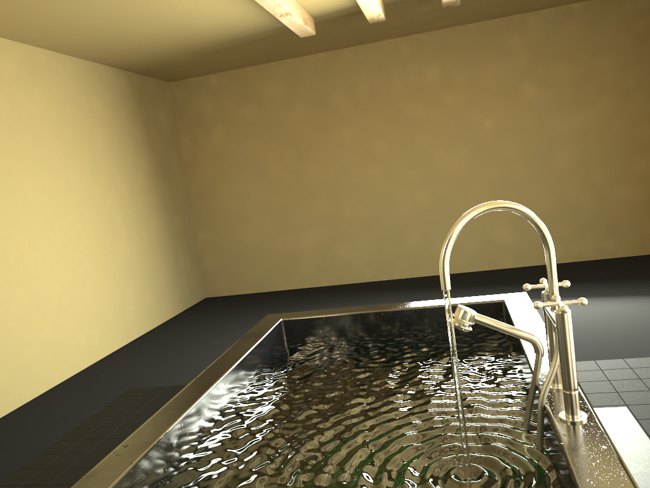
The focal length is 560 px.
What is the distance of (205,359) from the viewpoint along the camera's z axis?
4.46 metres

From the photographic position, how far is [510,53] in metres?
5.92

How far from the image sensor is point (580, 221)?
19.7 ft

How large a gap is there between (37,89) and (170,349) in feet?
7.87

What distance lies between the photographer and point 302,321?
7.57ft

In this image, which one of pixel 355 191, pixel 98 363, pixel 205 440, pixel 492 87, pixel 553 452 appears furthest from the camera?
pixel 355 191

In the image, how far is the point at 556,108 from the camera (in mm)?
5897

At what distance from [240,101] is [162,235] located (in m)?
1.81

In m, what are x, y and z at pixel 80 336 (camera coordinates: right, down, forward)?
(-2.04, 0.84, 4.69)

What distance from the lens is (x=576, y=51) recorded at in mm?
5785

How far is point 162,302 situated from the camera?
6013 mm

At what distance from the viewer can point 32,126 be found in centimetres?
443

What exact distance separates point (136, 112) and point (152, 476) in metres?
5.27

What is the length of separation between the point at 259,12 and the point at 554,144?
338 cm

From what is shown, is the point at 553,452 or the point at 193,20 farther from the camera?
the point at 193,20

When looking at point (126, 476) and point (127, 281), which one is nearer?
point (126, 476)

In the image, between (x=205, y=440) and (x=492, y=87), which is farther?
(x=492, y=87)

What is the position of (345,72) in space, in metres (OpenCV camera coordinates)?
(0.23, -1.82, 6.30)

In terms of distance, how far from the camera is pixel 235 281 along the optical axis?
22.7 ft

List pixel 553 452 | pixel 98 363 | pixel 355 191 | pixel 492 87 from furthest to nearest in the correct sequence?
pixel 355 191 > pixel 492 87 > pixel 98 363 > pixel 553 452

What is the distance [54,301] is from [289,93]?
3.43 metres

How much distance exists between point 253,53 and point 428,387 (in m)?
4.94

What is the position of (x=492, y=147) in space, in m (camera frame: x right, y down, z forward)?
(1.81, -0.95, 6.08)
